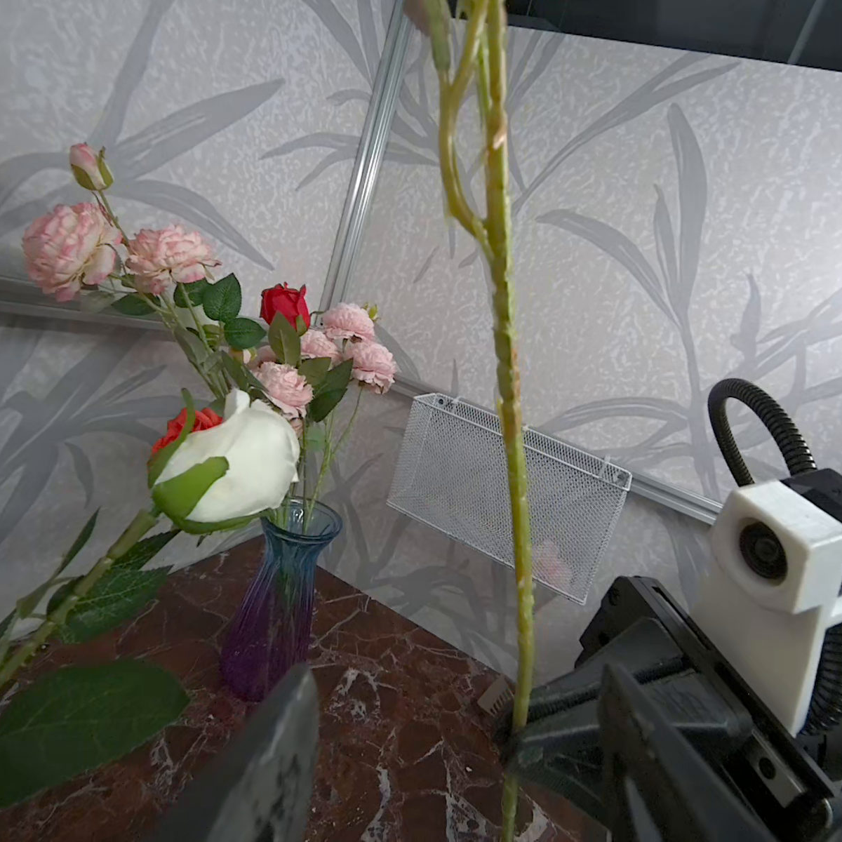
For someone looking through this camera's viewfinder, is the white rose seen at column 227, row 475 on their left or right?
Left.
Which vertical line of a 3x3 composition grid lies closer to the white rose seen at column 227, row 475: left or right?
Left.
